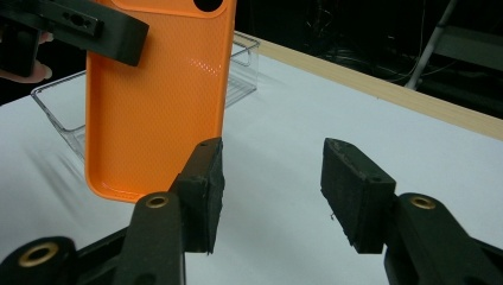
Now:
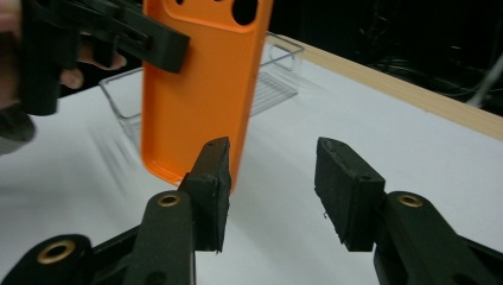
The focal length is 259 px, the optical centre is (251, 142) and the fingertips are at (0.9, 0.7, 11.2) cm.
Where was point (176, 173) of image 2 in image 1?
[132, 192]
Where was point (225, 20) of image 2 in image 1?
[186, 8]
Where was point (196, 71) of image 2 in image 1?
[157, 63]
